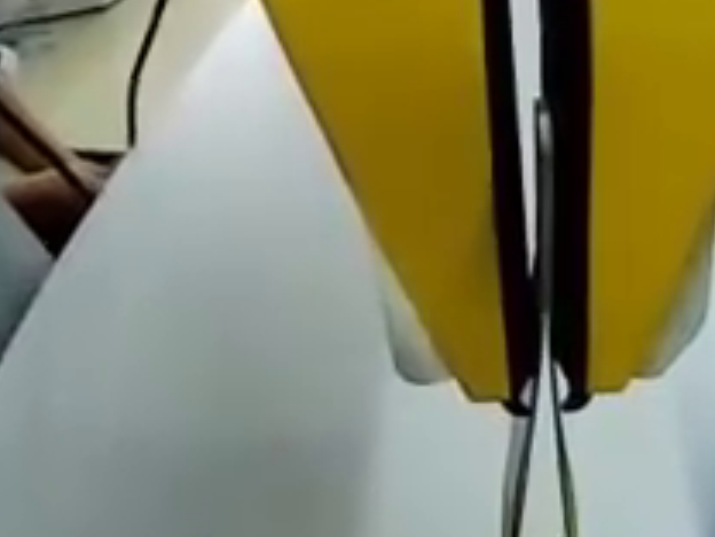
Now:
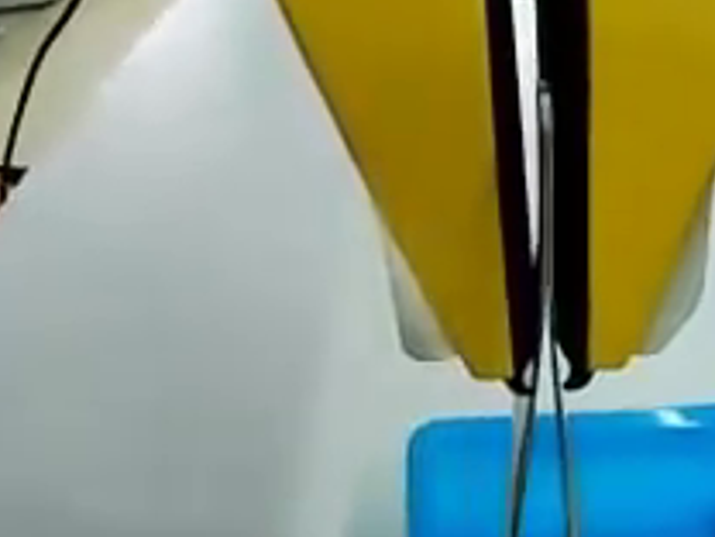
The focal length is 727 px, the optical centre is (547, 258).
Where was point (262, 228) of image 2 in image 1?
hidden
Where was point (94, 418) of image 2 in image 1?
[312, 370]
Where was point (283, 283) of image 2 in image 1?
hidden
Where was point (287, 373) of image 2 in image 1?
hidden
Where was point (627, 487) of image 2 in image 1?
out of view
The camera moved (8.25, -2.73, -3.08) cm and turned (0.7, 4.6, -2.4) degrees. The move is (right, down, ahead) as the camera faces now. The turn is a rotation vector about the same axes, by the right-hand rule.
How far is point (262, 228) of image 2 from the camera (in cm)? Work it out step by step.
Match in image 1: hidden, so can't triangulate
Depth ≈ 32.9 cm
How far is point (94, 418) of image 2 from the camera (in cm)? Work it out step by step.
Match in image 1: (312, 370)
Lens distortion: too large to triangulate
Depth ≈ 23.0 cm
